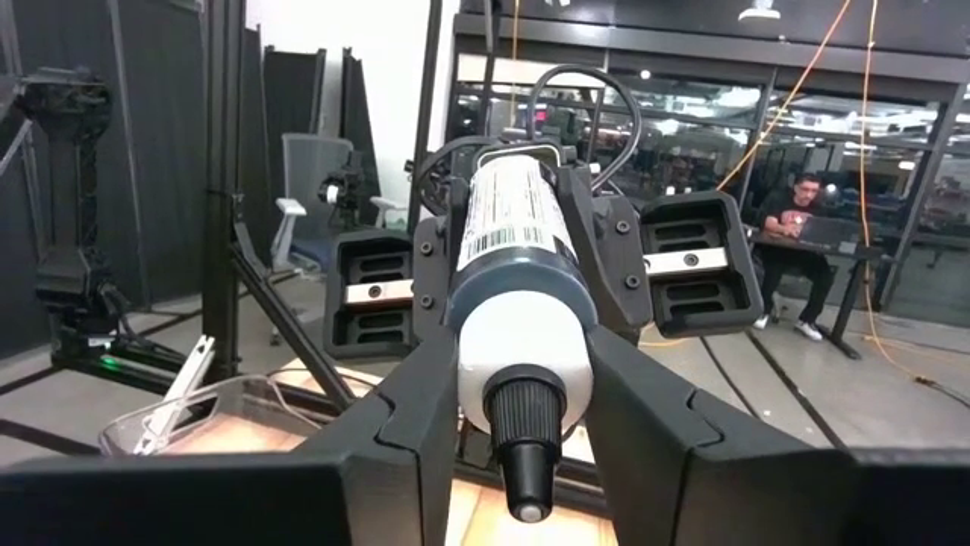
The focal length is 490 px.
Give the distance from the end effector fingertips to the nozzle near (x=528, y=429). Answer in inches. 1.1
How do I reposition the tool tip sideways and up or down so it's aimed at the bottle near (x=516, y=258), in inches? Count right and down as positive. -0.1, -0.8
